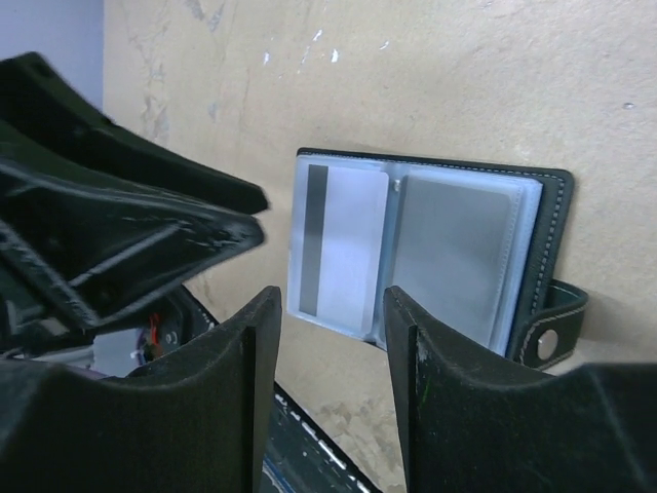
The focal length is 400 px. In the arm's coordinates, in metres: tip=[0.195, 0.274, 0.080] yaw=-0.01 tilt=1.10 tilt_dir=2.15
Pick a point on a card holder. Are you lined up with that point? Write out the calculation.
Card holder: pixel (361, 220)
Spot straight below the gripper: (424, 280)
Error right in the picture ≈ -0.036 m
Error up in the picture ≈ 0.028 m
Picture right, in the arm's axes = (cos(yaw), sin(yaw)) = (cos(-0.01), sin(-0.01)) = (1.000, -0.010)
Picture up, in the arm's axes = (-sin(yaw), cos(yaw)) = (0.010, 1.000)
Move = error right × picture right + error up × picture up = -0.036 × (1.000, -0.010) + 0.028 × (0.010, 1.000) = (-0.036, 0.028) m
New position = tip + move = (0.195, 0.274) + (-0.036, 0.028) = (0.159, 0.302) m
Distance to move = √((-0.036)² + 0.028²) = 0.046 m
Lined up (within 0.02 m)? 0.046 ≥ 0.02, so no
